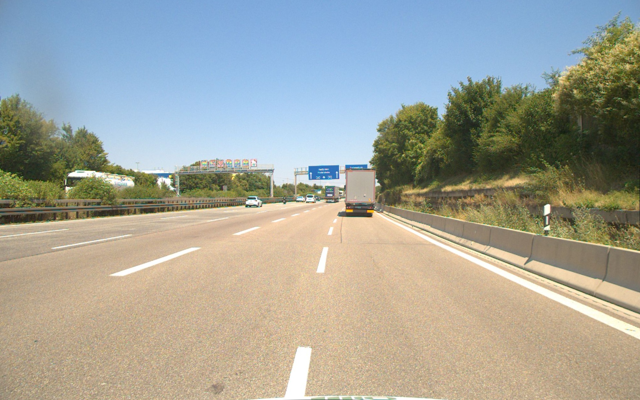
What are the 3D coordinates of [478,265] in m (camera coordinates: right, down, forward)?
(3.76, 1.60, 13.21)

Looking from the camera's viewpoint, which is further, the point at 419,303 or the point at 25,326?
the point at 419,303

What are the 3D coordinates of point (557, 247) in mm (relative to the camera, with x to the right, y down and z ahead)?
(4865, 1015, 11289)

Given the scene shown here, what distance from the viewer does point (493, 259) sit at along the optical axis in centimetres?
1461

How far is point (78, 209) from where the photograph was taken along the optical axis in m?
33.0

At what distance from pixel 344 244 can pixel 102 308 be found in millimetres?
11896

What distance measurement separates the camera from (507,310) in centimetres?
776

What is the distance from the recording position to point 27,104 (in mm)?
70824

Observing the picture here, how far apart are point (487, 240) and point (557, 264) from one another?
5.33 m

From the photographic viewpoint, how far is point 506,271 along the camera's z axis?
1215 centimetres

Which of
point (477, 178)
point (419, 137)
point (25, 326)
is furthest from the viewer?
point (419, 137)

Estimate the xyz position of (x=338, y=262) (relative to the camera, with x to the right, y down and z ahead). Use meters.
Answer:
(0.33, 1.56, 13.32)

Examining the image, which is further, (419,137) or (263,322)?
(419,137)

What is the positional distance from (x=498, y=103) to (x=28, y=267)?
20.6m

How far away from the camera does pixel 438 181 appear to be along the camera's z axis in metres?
39.6

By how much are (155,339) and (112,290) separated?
3539 mm

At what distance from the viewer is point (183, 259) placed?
44.5 feet

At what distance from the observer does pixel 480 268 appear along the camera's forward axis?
12582mm

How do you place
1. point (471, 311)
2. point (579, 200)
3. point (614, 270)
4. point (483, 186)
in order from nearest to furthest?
point (471, 311) → point (614, 270) → point (579, 200) → point (483, 186)

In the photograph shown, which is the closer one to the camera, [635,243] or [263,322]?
[263,322]

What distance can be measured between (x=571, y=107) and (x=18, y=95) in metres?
70.7

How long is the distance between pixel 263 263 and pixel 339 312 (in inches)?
230

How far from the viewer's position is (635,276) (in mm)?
8257
